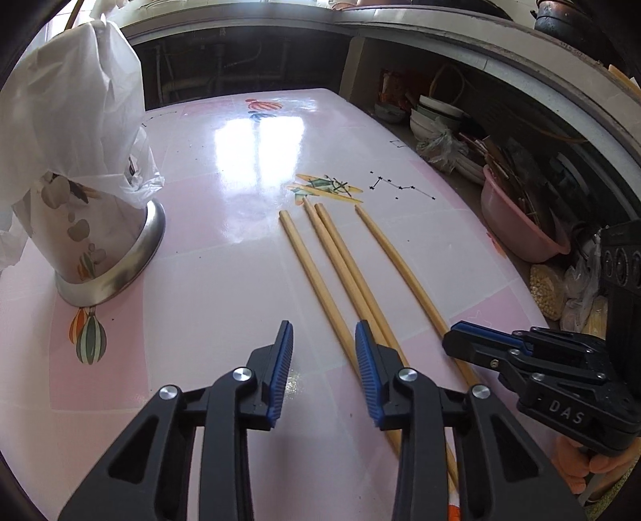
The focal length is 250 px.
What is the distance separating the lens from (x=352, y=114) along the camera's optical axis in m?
0.373

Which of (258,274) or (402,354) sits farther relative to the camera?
(258,274)

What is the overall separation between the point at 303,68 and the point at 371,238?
1362mm

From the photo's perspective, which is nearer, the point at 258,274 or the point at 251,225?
the point at 258,274

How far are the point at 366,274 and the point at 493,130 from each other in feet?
3.241

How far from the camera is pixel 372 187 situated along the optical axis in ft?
0.764

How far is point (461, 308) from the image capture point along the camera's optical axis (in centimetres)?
16.4

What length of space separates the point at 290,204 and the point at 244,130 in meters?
0.170

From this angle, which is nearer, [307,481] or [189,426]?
[189,426]

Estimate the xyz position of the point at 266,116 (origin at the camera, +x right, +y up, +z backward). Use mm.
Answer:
(-82, 232, -314)

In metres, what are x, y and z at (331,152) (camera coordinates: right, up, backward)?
(0.013, 0.138, -0.265)

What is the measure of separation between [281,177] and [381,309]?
15.2cm

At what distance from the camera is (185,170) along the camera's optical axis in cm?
20.9

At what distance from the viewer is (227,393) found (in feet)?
0.221

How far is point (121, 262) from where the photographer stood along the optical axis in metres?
0.127

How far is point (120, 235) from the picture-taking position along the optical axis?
0.120 metres

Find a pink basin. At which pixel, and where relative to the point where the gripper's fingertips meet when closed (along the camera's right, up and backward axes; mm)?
[517,224], offset (374, 123, -223)

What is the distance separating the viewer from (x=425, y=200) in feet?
0.778

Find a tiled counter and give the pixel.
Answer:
(460, 36)

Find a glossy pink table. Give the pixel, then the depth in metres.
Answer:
[224, 280], 0.147 metres
